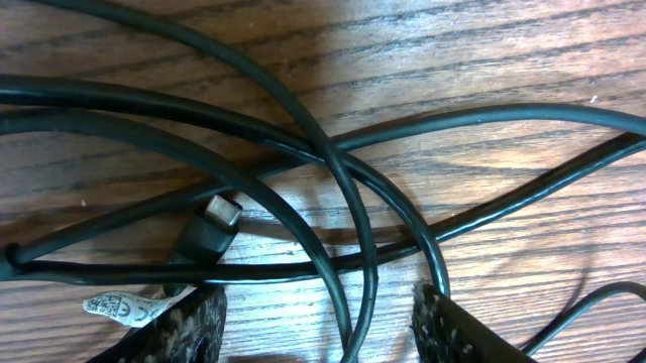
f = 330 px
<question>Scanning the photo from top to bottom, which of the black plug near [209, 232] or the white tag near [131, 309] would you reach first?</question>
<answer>The black plug.</answer>
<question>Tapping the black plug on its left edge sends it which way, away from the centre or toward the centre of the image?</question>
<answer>Toward the centre.</answer>
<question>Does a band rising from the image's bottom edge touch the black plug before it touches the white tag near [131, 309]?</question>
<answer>No.</answer>
